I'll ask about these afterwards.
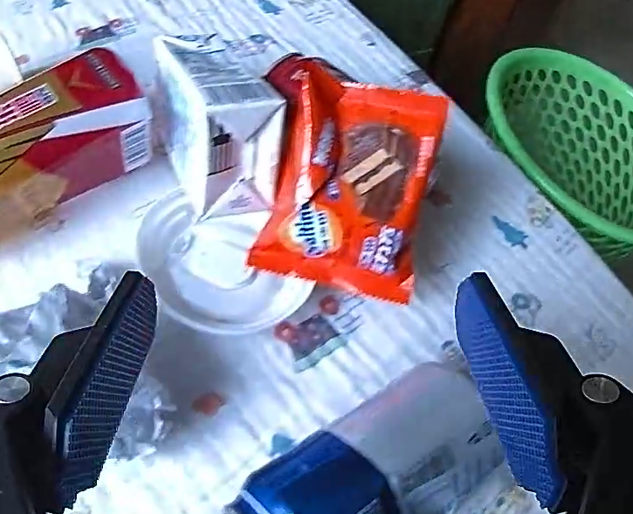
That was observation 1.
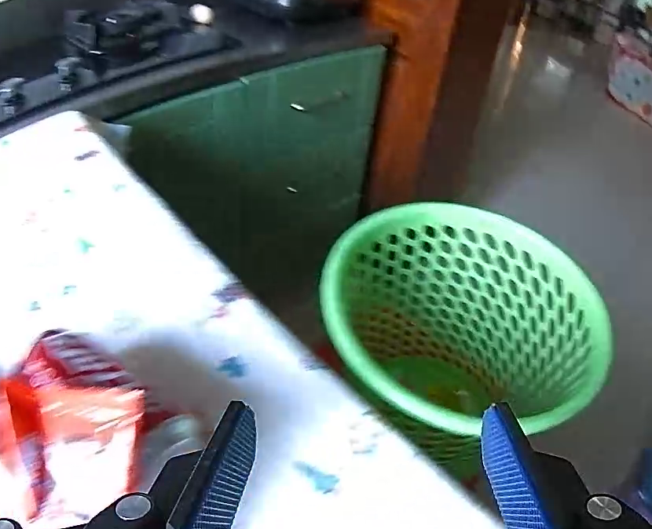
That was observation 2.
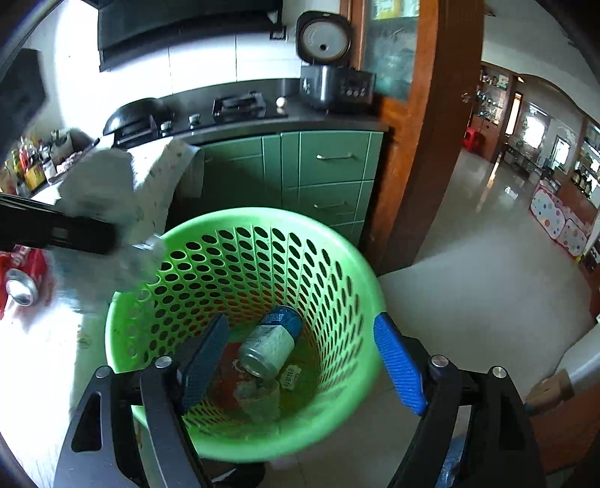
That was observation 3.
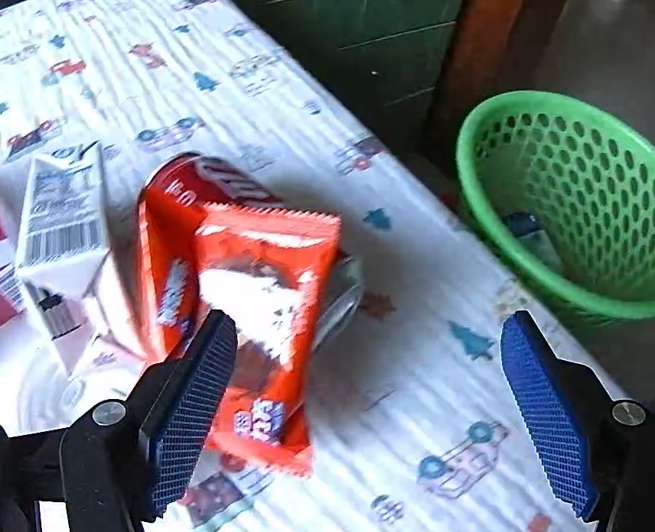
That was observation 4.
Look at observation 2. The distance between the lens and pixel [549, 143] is two hundred forty-three centimetres.
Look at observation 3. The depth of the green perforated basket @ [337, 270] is twenty-six centimetres.
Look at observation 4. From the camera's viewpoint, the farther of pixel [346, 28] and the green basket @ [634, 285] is pixel [346, 28].
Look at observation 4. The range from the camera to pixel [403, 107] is one hundred nineteen centimetres.
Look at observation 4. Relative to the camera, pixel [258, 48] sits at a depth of forty centimetres.
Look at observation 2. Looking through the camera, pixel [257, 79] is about eighty-five centimetres away.
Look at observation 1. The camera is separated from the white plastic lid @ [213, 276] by twenty-nine centimetres.
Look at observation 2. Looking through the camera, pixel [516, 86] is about three hundred three centimetres away.
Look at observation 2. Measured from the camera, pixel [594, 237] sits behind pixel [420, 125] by sixty-nine centimetres.
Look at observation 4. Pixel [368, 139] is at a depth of thirty-four centimetres.
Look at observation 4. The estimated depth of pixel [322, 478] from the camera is twenty-one centimetres.
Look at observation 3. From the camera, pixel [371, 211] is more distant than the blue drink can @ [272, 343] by seventy-three centimetres.
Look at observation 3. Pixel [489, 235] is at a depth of one hundred fifty-two centimetres.
